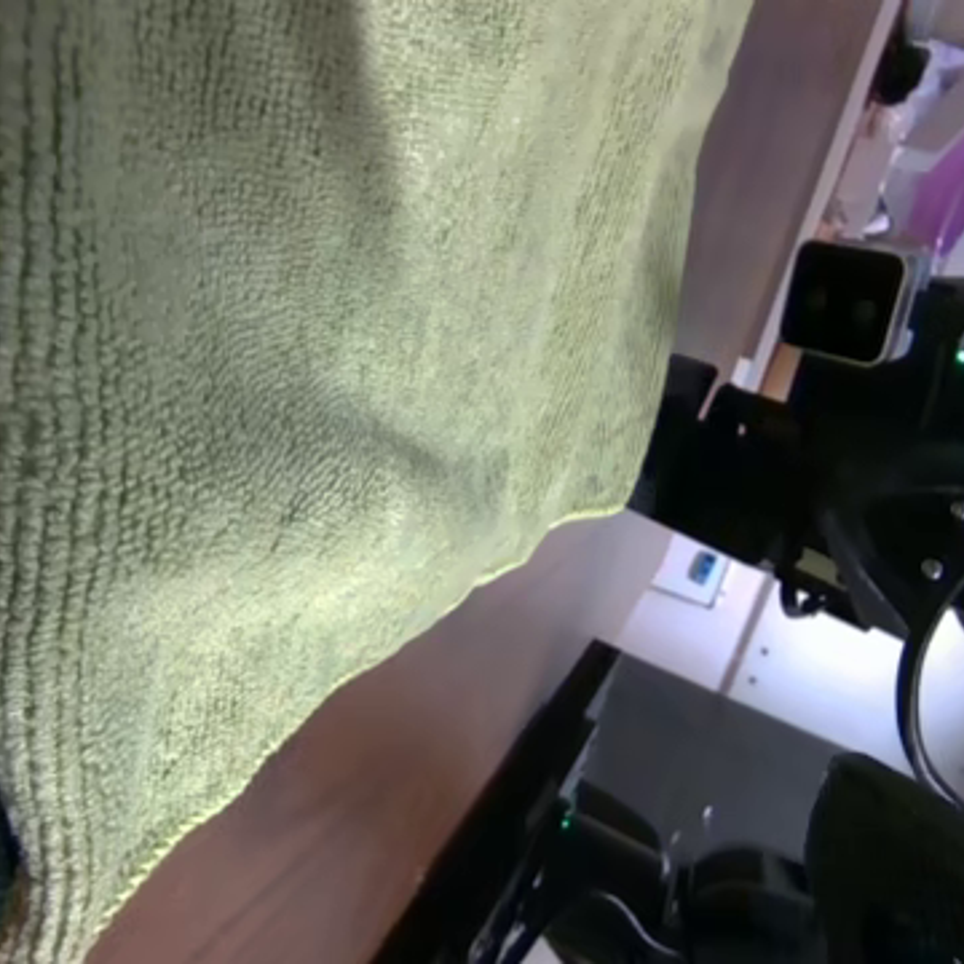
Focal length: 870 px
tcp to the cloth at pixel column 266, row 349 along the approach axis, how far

1.5 inches.

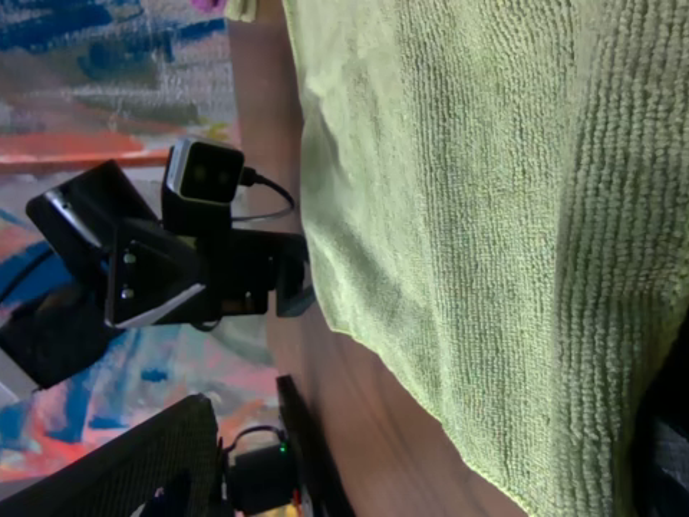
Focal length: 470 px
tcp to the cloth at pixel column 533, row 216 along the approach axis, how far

1.4 inches.

